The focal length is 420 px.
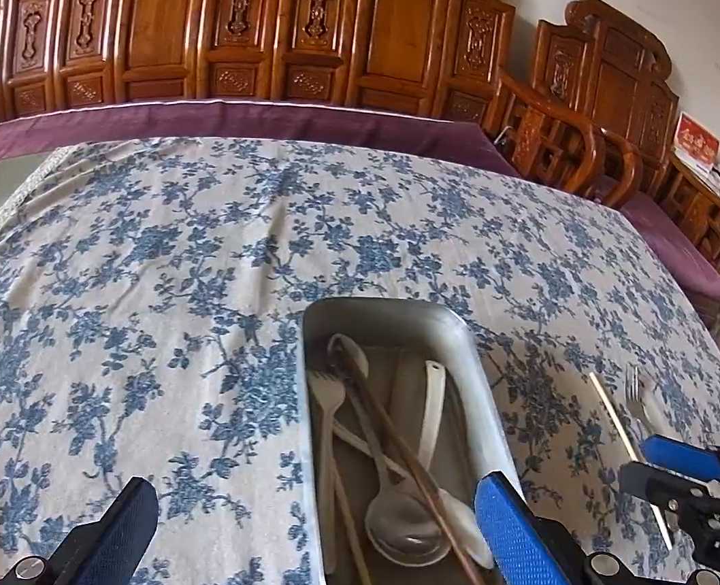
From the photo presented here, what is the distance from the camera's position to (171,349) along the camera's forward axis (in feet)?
0.976

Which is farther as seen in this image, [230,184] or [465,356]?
[230,184]

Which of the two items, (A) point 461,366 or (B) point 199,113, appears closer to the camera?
(A) point 461,366

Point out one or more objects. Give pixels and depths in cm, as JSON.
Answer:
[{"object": "steel spoon", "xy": [397, 521], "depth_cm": 21.3}, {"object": "pale chopstick", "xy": [620, 426], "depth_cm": 32.8}, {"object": "metal tray", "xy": [482, 385], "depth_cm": 26.6}, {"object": "purple cloth", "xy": [217, 120], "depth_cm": 94.5}, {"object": "white spoon", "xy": [431, 405], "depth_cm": 28.0}, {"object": "white plastic fork", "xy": [326, 405], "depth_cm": 26.4}]

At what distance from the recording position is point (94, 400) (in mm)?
250

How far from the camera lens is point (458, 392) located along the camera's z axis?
0.303m

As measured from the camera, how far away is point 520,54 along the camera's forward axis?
1.171m

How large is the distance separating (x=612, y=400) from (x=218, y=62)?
48.76 inches

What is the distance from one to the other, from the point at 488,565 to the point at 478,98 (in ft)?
4.295

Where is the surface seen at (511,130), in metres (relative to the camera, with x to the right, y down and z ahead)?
(0.444, -0.485, 1.108)

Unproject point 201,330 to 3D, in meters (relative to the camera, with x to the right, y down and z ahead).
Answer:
(-0.126, 0.028, 0.317)

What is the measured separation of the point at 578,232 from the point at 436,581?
0.574 metres

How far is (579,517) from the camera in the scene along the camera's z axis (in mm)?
256

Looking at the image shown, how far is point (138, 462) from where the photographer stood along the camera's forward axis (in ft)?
0.741

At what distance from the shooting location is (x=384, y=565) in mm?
211

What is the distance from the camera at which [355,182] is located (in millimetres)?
548

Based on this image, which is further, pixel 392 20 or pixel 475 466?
pixel 392 20

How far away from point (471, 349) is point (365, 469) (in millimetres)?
111
